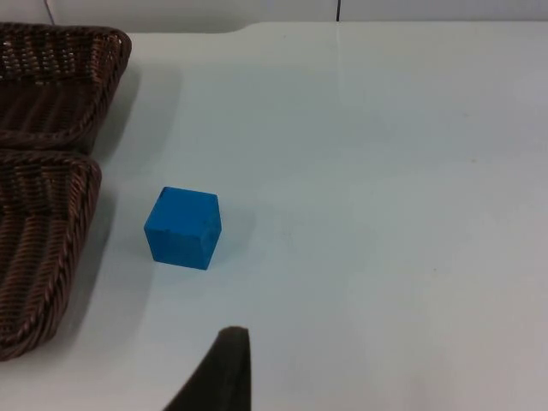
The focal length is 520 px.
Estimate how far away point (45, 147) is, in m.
0.477
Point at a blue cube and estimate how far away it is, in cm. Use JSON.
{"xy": [182, 228], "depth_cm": 43.5}
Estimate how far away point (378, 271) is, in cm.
46.5
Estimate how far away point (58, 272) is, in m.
0.390
